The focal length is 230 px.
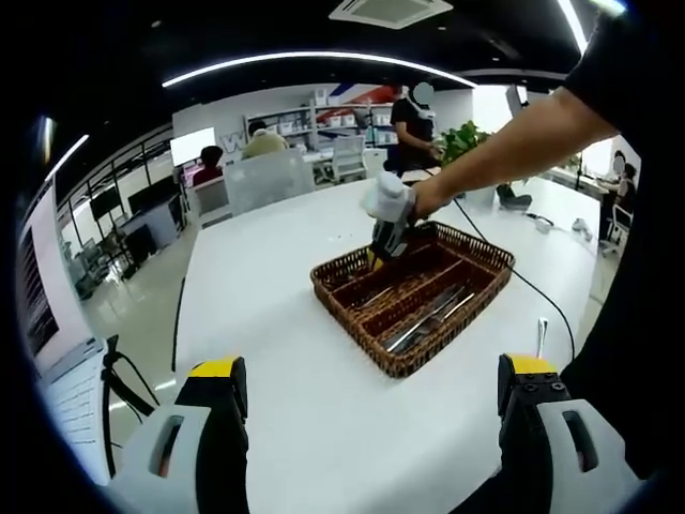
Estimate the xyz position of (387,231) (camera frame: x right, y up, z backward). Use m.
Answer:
(0.041, 0.057, -0.405)

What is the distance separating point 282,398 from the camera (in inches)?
9.96

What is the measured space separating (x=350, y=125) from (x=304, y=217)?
4.687 meters

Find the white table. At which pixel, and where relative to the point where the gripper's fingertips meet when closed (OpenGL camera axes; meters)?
[278, 320], offset (-0.154, -0.053, -0.256)

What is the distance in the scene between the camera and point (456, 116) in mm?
4502

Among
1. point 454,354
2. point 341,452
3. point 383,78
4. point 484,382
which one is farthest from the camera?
point 383,78

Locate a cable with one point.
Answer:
[536,289]

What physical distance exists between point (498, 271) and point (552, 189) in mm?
1346

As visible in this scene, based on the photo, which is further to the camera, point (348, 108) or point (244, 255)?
point (348, 108)

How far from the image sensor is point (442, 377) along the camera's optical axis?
0.267 m

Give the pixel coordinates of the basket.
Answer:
(487, 280)

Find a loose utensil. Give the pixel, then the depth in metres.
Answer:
(542, 332), 0.290 metres

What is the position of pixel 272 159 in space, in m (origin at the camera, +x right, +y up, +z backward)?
(-0.483, 0.543, -1.018)

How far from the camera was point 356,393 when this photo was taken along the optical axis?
26.0 centimetres

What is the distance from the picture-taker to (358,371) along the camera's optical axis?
0.954 feet

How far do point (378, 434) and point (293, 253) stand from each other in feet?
1.586

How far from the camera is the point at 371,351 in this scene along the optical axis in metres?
0.290

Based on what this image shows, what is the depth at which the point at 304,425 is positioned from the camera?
221mm

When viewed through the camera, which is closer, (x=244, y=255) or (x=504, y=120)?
(x=244, y=255)

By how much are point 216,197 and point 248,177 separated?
966 millimetres

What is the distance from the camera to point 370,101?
4.397 meters
